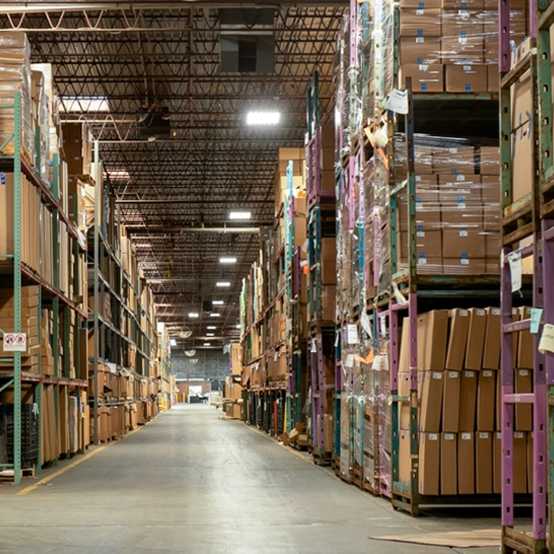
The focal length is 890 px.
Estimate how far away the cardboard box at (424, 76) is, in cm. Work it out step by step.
Edge pixels: (401, 77), (443, 77)
Real size ≈ 34.7 cm
Size in the image = 443 - 401 = 42 px
Distance from the camera = focal length * real size / size in the image = 890 * 34.7 / 42 = 735.3 cm
